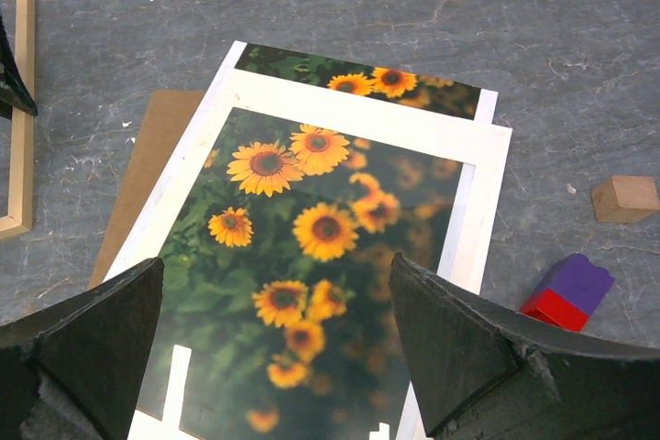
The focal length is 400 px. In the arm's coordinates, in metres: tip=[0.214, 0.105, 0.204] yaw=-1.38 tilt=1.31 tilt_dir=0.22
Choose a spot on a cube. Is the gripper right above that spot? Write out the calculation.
Cube: pixel (625, 199)
Spot straight below the gripper: (306, 338)
Offset right in the picture: about 0.262 m
Offset up in the picture: about 0.099 m
Picture right, in the arm's axes = (cos(yaw), sin(yaw)) = (cos(-1.38), sin(-1.38)) = (0.190, -0.982)
Picture up, in the arm's axes = (-sin(yaw), cos(yaw)) = (0.982, 0.190)
Move = offset right * picture right + offset up * picture up = 0.262 * (0.190, -0.982) + 0.099 * (0.982, 0.190) = (0.147, -0.238) m
Target = tip + move = (0.214, 0.105) + (0.147, -0.238) = (0.361, -0.133) m
Length of the move = sqrt(0.147^2 + (-0.238)^2) = 0.280 m
Lined up (within 0.02 m)? 0.280 >= 0.02, so no
